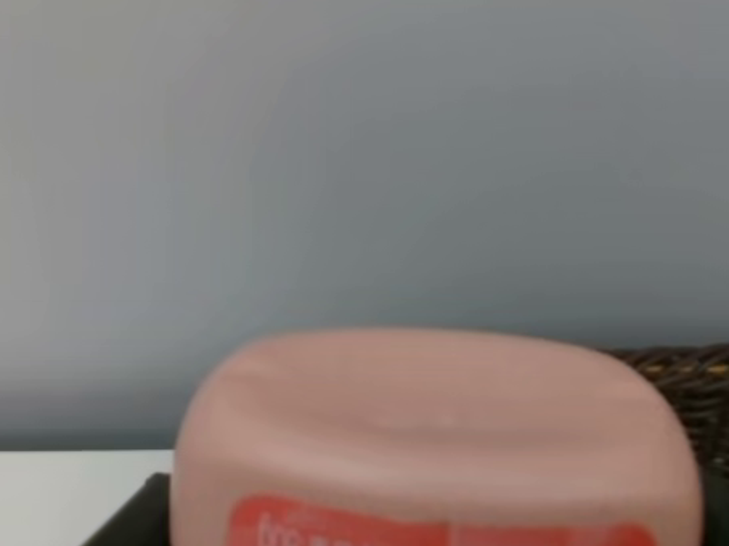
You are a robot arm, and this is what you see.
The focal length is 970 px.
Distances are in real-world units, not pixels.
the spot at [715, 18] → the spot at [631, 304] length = 14.6 centimetres
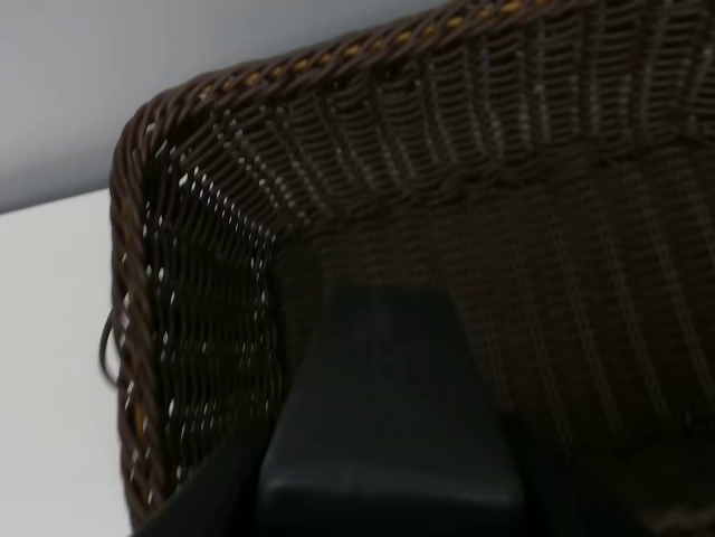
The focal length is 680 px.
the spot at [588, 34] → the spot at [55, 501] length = 32.0 centimetres
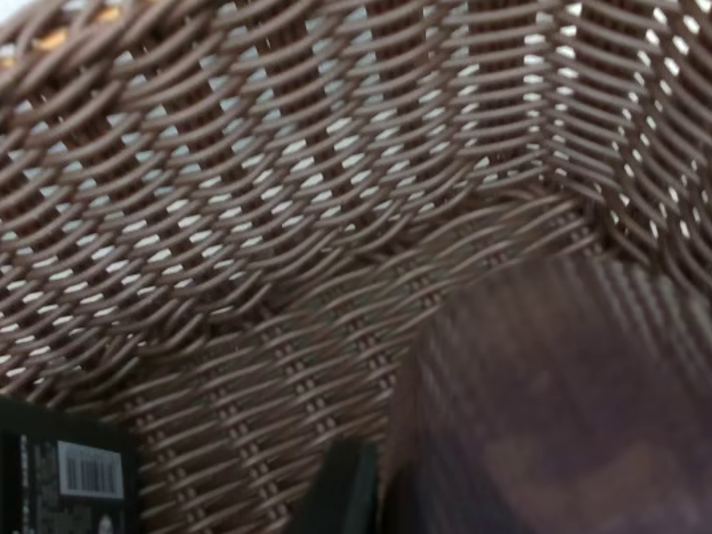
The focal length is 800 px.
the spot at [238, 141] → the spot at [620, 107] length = 8.9 centimetres
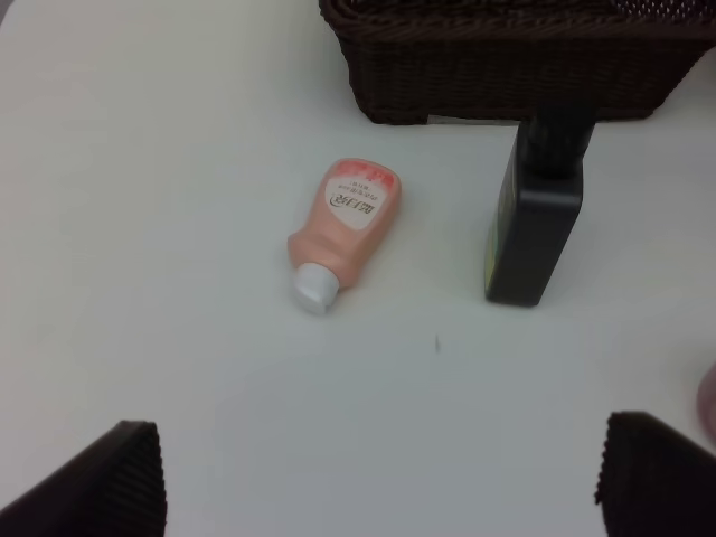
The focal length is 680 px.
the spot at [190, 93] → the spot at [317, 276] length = 22.3 centimetres
